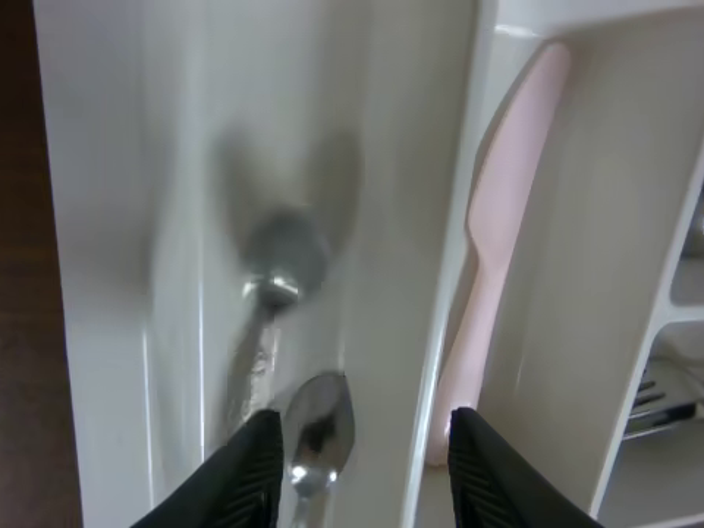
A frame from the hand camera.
Q: Need to know the nearer one: the small metal spoon near (272,279) or pixel (37,90). Format: JSON
A: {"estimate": "pixel (37,90)"}
